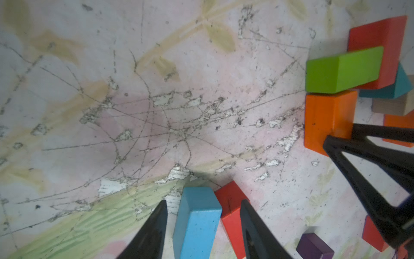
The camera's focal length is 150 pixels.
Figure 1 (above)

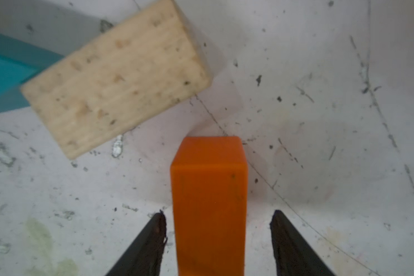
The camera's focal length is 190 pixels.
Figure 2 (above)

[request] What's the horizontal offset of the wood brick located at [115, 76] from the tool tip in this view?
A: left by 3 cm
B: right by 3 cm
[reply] A: left by 3 cm
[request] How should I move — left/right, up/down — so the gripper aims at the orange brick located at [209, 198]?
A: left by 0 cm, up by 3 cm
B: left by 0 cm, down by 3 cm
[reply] A: left by 0 cm, up by 3 cm
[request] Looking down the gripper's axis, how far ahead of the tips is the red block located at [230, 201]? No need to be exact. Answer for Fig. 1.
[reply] 3 cm
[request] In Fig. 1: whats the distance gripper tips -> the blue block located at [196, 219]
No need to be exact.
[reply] 3 cm
